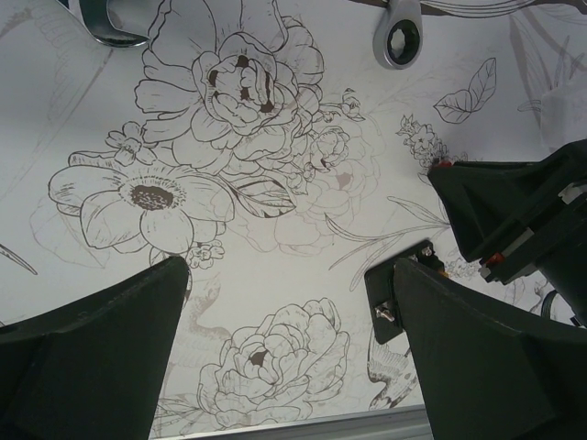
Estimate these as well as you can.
| viewer distance to the spot at (475,34) | 26.2 centimetres |
| depth at the spot at (388,263) | 30.4 centimetres |
| point-to-point distance the spot at (490,154)–the spot at (388,263) | 13.3 centimetres |
